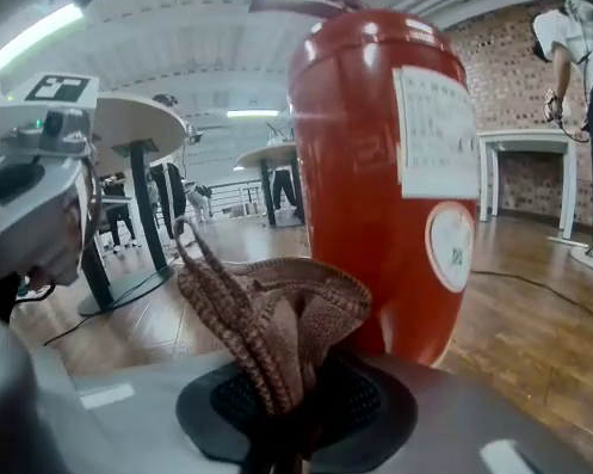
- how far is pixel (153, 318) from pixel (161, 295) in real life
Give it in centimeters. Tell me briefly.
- Best guess: 16.7 centimeters.
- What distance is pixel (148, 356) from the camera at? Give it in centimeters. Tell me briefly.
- Somewhere near 29.0 centimeters.
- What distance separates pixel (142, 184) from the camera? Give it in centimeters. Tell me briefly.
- Maybe 72.8 centimeters.
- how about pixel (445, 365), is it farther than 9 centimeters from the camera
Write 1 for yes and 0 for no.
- 1
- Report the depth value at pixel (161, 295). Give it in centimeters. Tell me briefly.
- That's 58.5 centimeters.
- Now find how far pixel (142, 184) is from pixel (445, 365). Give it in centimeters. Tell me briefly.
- Roughly 122.4 centimeters.
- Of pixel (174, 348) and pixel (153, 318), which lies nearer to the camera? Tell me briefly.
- Pixel (174, 348).
